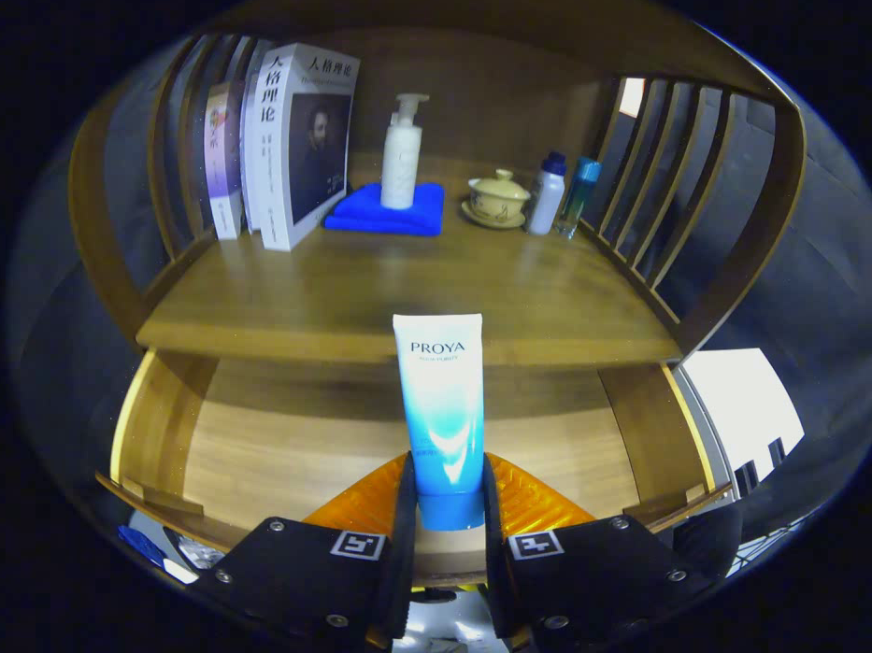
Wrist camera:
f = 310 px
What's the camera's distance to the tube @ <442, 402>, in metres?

0.115 metres.

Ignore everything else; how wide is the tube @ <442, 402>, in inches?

1.2 inches.

